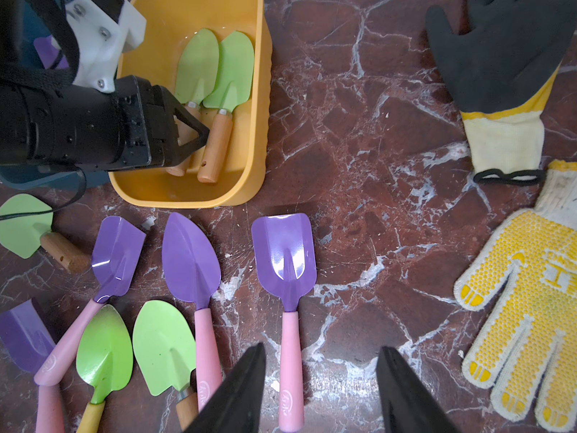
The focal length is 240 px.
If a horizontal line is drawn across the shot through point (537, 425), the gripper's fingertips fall above it.
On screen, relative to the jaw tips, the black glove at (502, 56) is higher.
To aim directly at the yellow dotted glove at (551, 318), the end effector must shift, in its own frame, down.
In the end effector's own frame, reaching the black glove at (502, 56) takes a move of 18 cm right, 11 cm up and 23 cm forward.
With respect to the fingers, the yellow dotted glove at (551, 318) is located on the right.
